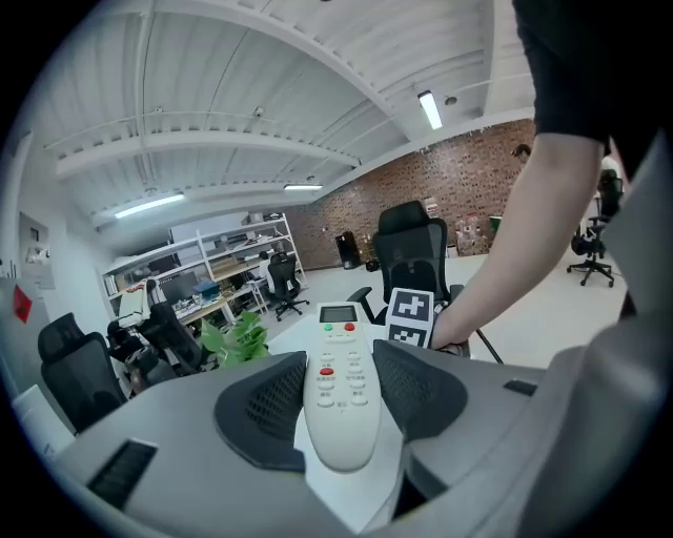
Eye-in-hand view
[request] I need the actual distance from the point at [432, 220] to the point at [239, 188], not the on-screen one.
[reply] ~3.72 m
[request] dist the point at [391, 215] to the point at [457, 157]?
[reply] ~3.23 m
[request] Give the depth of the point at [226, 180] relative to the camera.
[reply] ~2.61 m
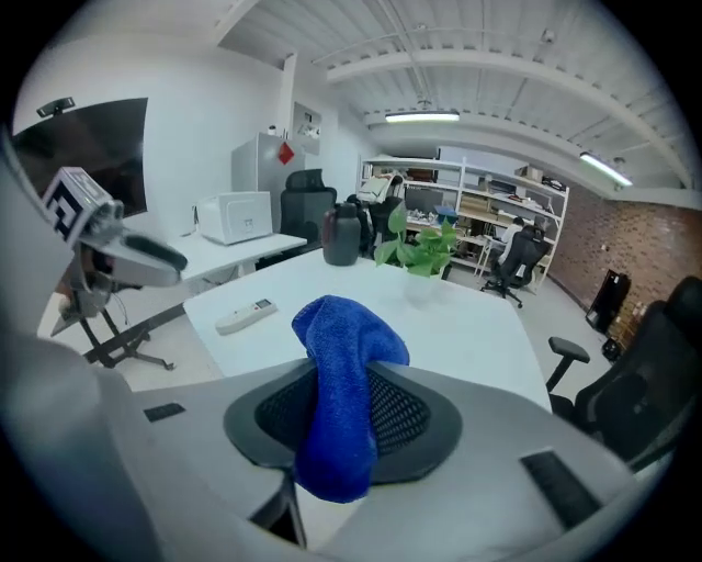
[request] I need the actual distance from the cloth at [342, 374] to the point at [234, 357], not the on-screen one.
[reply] ~0.25 m
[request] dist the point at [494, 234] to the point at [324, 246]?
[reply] ~2.96 m
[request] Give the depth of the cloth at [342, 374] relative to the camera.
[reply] ~0.09 m
